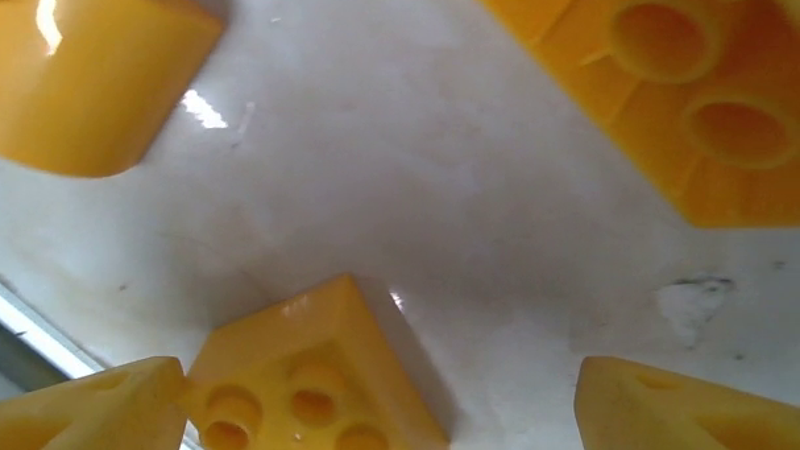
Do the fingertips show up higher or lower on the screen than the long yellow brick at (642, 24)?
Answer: lower
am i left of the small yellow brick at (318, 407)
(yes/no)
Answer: no
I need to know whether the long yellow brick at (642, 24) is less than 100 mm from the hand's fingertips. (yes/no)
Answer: yes
